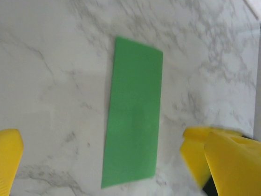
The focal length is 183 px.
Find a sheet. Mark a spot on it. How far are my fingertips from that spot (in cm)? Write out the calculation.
Where the fingertips would meet: pixel (113, 140), depth ≈ 9.5 cm
Sheet: pixel (133, 112), depth ≈ 26.0 cm
Ahead = object depth - fingertip depth = 26.0 - 9.5 = 16.5 cm
Right of the fingertips ≈ 3.0 cm
Down from the fingertips ≈ 1.2 cm
Total distance = √(ahead² + right² + down²) = √(16.5² + 3.0² + 1.2²) = 16.8 cm
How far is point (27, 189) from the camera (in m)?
0.174
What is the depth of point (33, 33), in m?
0.179
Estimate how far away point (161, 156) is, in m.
0.298
